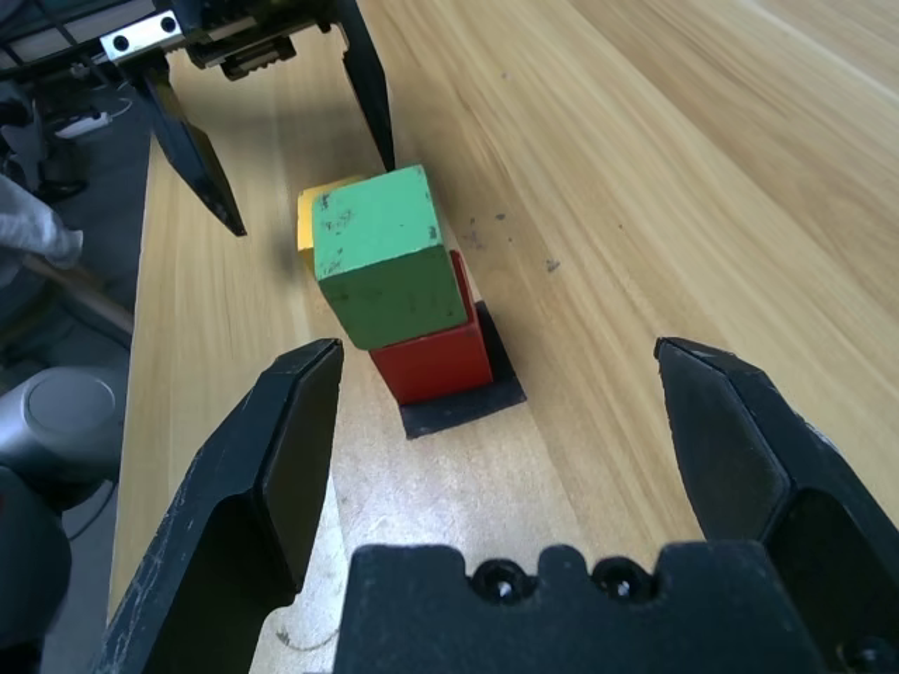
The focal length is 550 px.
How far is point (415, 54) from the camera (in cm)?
39.1
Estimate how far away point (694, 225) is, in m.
0.247
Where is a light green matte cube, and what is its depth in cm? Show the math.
Position in the image: (385, 277)
Edges: (358, 183), (404, 339)
Size in the image = sqrt((404 - 358)^2 + (339 - 183)^2) = 163 px
Real size: about 5.5 cm
Distance from the camera = focal length * real size / size in the image = 550 * 5.5 / 163 = 18.6 cm
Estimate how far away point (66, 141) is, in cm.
226.8
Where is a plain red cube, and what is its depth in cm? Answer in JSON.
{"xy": [441, 364], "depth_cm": 20.8}
